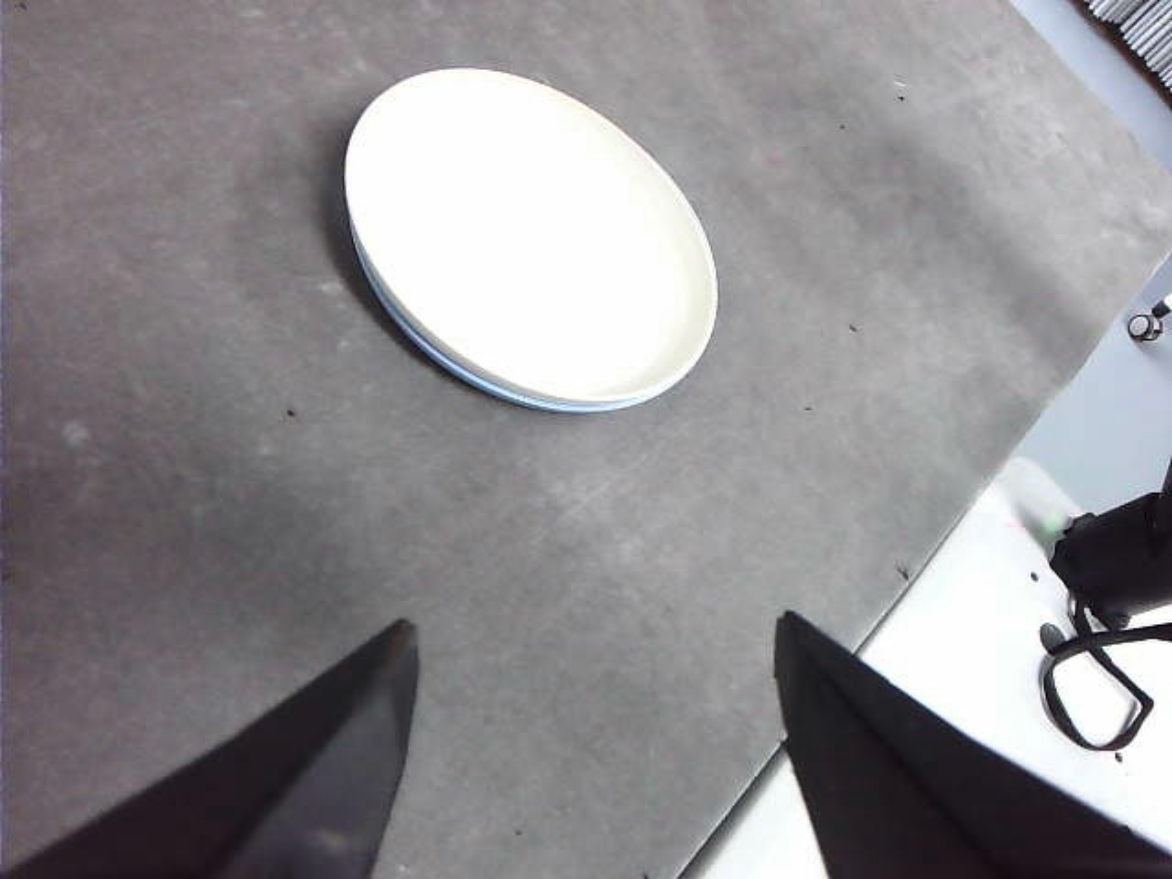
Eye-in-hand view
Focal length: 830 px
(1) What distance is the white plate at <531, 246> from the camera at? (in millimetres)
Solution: Close to 453 mm.
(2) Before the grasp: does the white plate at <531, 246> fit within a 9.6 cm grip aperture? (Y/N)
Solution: N
